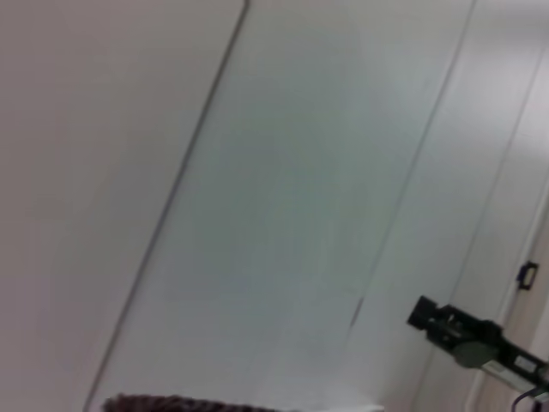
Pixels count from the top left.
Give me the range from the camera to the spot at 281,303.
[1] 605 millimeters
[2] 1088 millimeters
1
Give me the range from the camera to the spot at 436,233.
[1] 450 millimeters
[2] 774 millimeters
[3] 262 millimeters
2
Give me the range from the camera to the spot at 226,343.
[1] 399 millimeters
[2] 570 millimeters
2
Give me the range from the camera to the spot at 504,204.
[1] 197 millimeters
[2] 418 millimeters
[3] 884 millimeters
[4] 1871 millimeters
3
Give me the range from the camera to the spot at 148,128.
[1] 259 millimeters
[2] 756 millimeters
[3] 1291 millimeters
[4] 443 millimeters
4
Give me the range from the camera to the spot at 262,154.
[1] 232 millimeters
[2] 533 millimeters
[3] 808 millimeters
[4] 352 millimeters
2
